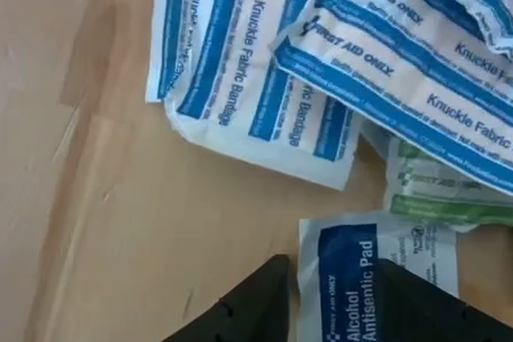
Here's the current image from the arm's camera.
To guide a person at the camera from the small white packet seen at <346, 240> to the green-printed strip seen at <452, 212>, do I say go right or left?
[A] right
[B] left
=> A
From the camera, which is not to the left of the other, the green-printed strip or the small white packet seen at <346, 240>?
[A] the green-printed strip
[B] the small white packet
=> A
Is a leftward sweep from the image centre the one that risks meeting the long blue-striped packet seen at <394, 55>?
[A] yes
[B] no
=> B
